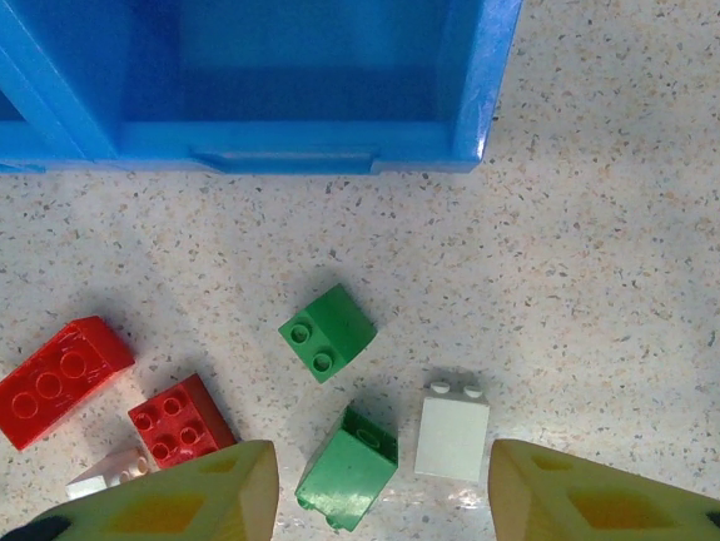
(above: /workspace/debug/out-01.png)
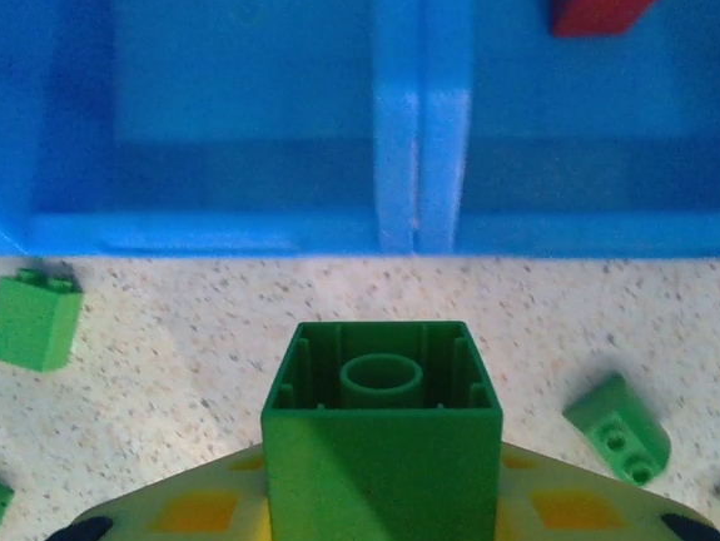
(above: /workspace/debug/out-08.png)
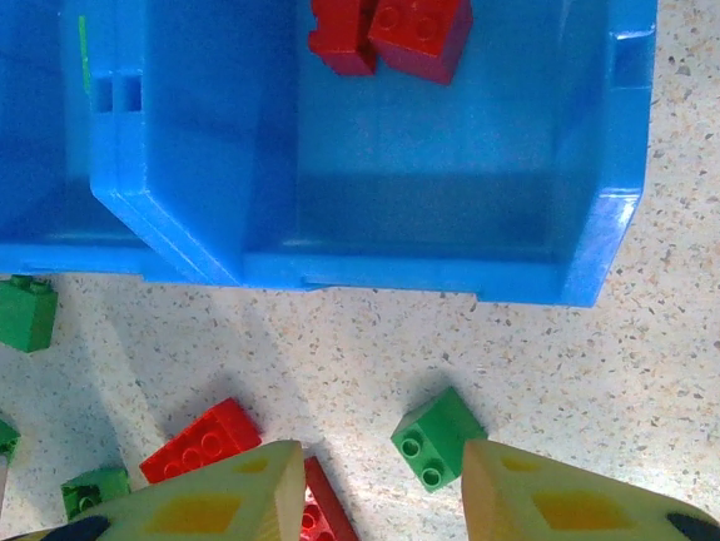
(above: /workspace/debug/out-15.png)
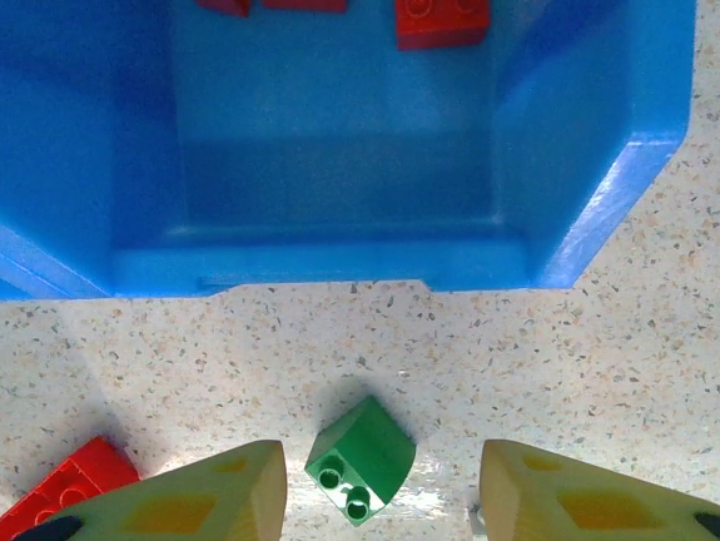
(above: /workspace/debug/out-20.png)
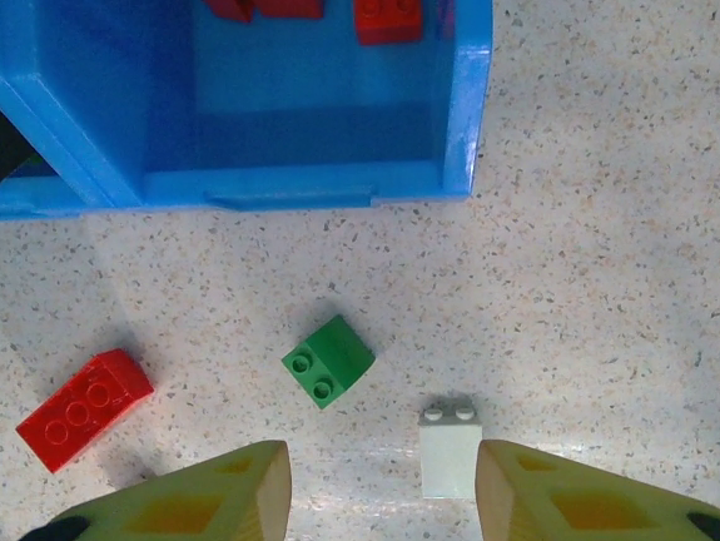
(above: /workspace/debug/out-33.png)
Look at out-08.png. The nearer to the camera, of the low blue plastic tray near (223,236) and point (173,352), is the low blue plastic tray near (223,236).
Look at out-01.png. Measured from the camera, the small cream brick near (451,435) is 22.8 cm away.
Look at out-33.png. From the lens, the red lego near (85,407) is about 25.7 cm away.
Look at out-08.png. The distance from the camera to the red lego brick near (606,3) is 18.8 cm.
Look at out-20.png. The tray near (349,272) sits 14.9 cm from the camera.
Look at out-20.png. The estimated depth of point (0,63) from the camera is 11.9 cm.
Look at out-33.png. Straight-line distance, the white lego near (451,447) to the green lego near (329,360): 7.6 cm.
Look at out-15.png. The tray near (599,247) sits 13.7 cm from the camera.
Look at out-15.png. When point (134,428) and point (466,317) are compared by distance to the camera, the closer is point (466,317).
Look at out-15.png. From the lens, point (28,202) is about 27.4 cm away.
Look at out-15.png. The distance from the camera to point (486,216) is 23.1 cm.
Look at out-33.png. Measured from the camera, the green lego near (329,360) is 23.6 cm away.
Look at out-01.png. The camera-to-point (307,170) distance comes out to 21.8 cm.
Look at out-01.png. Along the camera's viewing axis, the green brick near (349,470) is 21.6 cm out.
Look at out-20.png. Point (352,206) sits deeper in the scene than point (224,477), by 12.3 cm.
